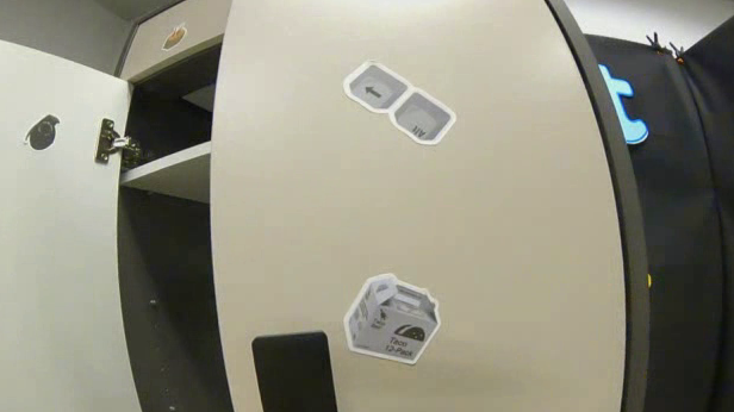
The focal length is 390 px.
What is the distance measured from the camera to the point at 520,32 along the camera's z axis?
0.869ft

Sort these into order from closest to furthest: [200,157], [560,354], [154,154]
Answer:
[560,354] < [200,157] < [154,154]

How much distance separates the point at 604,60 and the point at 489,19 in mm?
931

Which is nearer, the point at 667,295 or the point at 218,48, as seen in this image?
the point at 218,48

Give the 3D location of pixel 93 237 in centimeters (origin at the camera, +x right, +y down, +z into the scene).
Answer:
(-29.8, 2.0, 33.9)

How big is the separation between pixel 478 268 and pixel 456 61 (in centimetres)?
16.9

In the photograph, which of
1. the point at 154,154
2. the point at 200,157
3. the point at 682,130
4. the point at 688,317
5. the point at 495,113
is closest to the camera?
the point at 495,113

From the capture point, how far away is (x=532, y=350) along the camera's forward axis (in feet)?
0.672

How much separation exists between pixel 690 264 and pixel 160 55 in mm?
1166

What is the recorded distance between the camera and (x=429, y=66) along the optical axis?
0.256 meters

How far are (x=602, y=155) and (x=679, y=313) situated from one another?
0.821 m

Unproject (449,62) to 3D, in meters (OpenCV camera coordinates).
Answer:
(0.057, -0.121, 0.257)

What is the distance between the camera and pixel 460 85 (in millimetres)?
252

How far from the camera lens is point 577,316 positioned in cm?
20.8

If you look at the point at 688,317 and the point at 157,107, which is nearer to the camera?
the point at 157,107

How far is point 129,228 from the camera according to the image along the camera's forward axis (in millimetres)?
401

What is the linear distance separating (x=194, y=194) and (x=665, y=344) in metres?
1.070

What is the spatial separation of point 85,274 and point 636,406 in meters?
0.518

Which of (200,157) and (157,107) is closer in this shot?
(200,157)

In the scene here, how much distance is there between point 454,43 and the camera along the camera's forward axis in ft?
0.858

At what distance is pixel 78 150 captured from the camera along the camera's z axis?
32.9 centimetres

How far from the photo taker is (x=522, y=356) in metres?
0.204

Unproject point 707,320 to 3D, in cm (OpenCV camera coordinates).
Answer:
(88.2, 27.1, 65.0)
